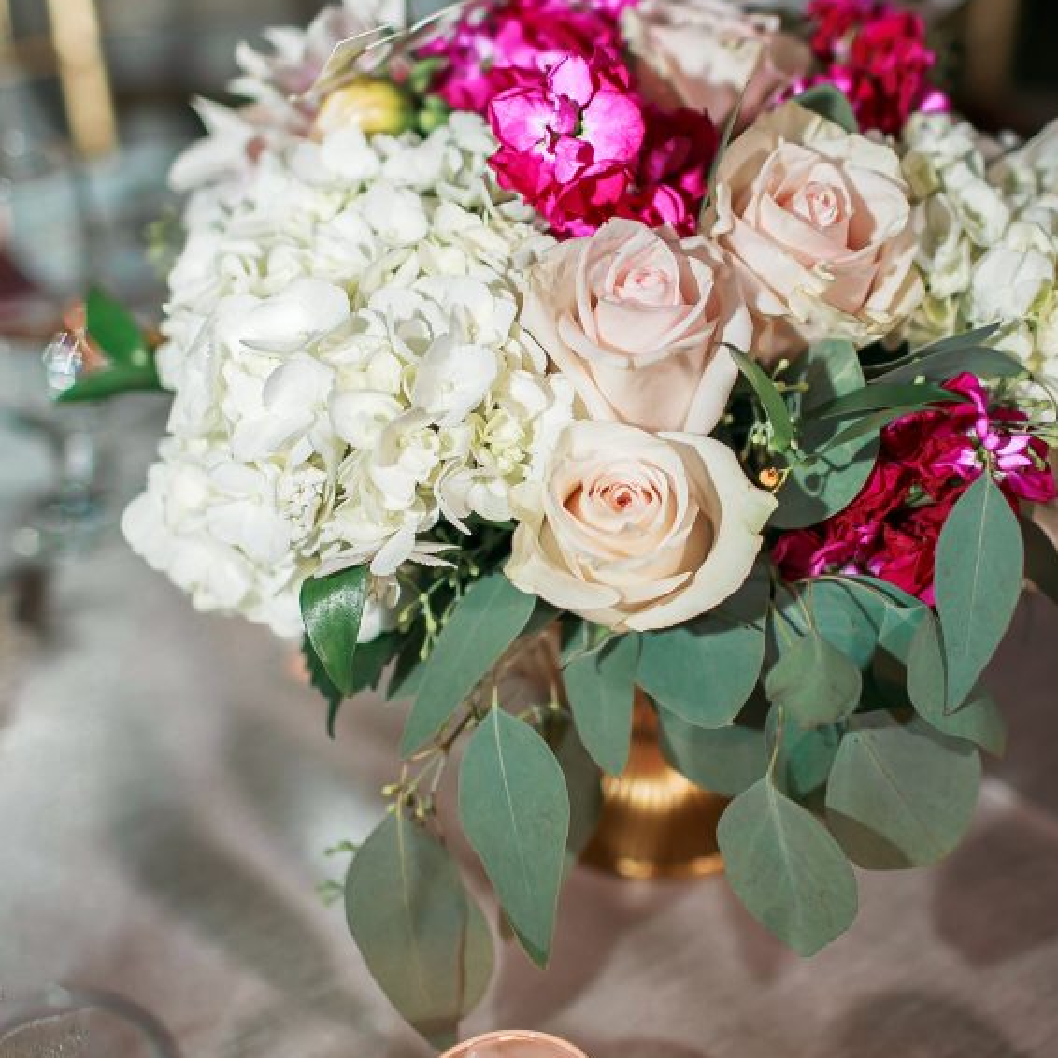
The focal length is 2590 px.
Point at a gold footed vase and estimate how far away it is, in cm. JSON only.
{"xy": [655, 814], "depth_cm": 81.9}
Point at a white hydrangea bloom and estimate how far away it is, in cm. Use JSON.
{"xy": [343, 369], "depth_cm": 66.5}
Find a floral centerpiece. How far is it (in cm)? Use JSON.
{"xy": [647, 412], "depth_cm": 66.3}
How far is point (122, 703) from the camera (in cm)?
92.9
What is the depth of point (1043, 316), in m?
0.705
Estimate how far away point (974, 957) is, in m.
0.791
